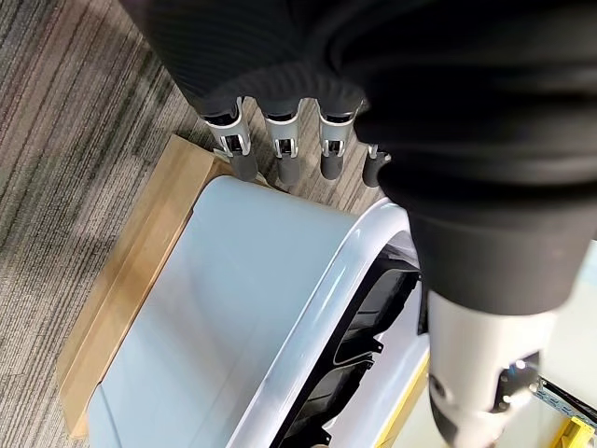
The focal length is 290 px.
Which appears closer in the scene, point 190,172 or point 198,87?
point 198,87

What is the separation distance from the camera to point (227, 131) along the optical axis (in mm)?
138

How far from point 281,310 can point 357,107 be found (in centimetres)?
14.4

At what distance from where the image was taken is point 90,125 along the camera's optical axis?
39.7 centimetres

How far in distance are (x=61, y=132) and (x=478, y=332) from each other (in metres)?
0.501

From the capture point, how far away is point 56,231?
0.415 m

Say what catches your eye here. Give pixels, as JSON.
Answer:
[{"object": "wood board", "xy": [131, 281]}]

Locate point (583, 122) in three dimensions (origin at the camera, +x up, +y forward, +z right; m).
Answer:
(0.017, 0.042, 0.040)

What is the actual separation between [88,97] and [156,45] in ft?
1.375

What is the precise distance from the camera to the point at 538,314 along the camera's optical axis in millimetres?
59

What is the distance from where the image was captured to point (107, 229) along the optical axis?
1.493 feet

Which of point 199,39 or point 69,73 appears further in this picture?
point 69,73

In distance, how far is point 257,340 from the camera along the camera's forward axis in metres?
0.220

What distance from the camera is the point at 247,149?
15.7 cm

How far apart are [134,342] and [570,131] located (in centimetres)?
41.8

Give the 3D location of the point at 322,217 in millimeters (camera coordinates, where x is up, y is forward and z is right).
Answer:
(17, 223, 13)

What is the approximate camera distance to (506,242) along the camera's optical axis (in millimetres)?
52
